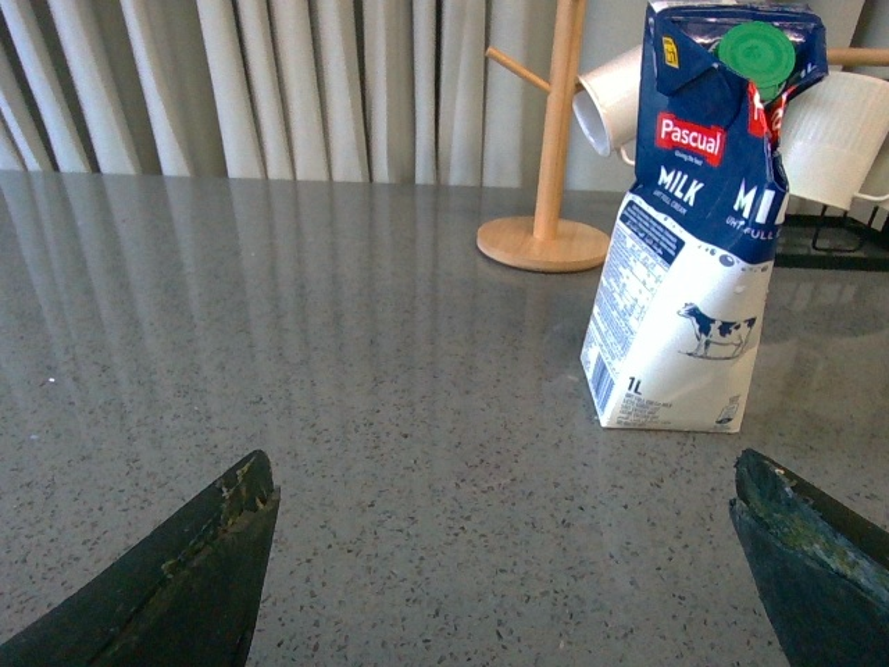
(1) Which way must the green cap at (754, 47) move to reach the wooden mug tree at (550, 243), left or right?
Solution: Left.
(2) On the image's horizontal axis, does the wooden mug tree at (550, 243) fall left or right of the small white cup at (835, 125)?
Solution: Left.
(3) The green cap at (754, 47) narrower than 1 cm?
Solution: No.
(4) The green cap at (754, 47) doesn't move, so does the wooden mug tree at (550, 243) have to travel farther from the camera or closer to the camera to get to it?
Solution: Closer.
